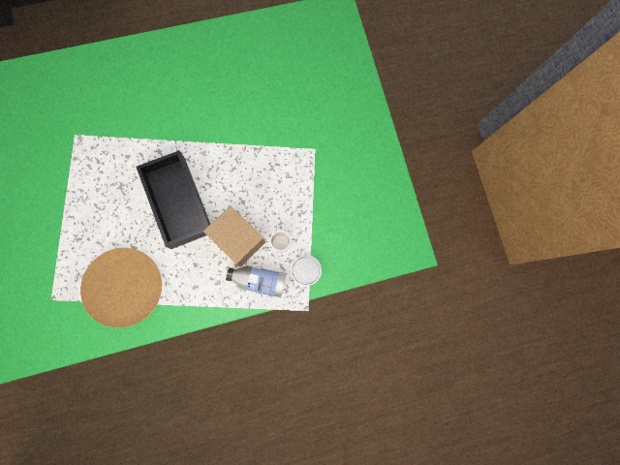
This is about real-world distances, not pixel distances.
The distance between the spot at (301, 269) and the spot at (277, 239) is 93 mm.
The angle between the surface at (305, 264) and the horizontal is 0 deg.
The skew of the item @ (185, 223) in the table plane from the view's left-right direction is 67 deg.
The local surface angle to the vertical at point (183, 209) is 90 deg.
